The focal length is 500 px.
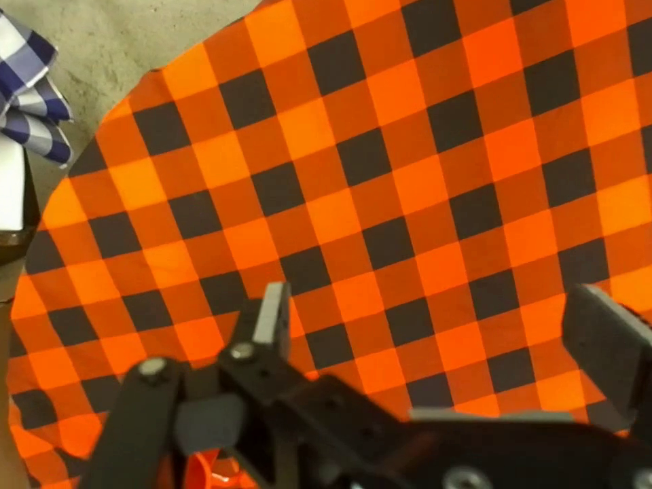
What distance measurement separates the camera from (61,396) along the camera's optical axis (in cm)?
54.8

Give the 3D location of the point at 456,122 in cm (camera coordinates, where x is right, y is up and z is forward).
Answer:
(10.9, 10.2, 41.4)

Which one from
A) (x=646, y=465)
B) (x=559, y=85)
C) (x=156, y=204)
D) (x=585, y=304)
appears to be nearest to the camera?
(x=646, y=465)

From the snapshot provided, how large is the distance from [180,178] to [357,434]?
408 millimetres

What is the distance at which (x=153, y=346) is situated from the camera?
1.696ft

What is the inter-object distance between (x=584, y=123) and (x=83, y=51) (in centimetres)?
122.4

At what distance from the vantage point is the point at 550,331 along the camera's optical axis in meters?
0.457

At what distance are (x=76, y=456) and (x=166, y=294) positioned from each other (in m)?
0.238

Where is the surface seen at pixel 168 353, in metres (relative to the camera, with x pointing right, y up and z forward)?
(-0.163, -0.113, 0.518)

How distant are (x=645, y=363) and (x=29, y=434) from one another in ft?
2.082

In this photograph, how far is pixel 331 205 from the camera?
0.447 meters

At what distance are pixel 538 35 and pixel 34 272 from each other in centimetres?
51.7

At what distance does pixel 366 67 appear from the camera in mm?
410

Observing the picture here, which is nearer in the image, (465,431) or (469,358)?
(465,431)

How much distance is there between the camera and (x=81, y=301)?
1.682ft

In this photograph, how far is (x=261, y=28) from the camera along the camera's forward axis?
16.22 inches

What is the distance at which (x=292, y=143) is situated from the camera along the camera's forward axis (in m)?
0.435

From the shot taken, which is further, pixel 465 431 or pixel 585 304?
pixel 585 304

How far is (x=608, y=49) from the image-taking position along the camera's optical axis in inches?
15.20

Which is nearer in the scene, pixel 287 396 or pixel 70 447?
pixel 287 396

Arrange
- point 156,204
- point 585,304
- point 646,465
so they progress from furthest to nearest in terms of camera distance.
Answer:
point 156,204, point 585,304, point 646,465

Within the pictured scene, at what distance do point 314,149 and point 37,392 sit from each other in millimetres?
410

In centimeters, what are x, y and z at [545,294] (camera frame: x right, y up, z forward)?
(19.8, -4.5, 44.7)
